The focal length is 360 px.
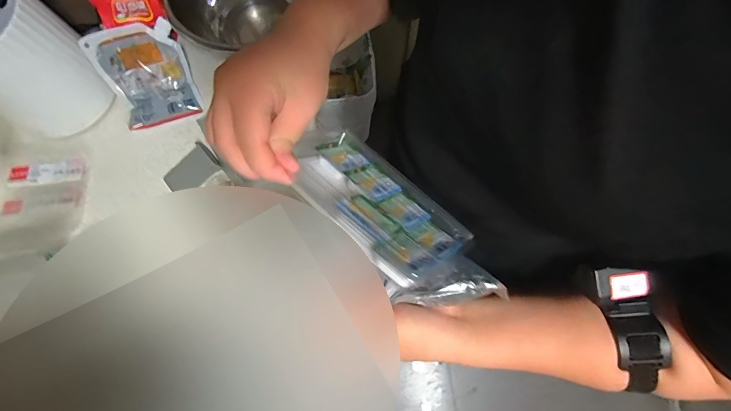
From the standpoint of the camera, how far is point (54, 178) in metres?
0.65

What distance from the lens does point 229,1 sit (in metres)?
0.71

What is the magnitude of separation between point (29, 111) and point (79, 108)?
0.07m

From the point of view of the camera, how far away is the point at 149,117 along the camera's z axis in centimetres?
67.3

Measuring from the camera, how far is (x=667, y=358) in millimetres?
271

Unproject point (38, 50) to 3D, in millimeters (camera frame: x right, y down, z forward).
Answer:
(-472, -224, 535)

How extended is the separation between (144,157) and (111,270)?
211mm

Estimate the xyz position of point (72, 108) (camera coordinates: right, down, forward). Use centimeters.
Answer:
(-50.3, -16.7, 63.6)

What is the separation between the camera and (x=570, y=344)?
29.0 cm

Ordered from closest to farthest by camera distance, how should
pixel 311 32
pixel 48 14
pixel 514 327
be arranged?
pixel 311 32
pixel 514 327
pixel 48 14

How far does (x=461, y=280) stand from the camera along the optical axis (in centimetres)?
29.3

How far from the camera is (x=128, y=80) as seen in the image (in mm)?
656

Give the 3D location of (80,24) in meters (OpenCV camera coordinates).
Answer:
(-0.512, -0.326, 0.665)

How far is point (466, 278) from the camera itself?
0.29m

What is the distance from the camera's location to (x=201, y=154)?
66.4 centimetres

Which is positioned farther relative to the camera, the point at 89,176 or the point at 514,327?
the point at 89,176

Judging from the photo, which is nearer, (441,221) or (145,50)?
(441,221)

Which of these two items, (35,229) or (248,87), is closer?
(248,87)

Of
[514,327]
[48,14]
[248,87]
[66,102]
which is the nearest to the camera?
[248,87]

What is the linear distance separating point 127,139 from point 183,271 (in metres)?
0.27

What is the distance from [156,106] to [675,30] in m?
0.74

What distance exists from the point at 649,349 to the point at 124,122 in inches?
32.06

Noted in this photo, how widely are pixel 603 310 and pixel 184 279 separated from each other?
624mm
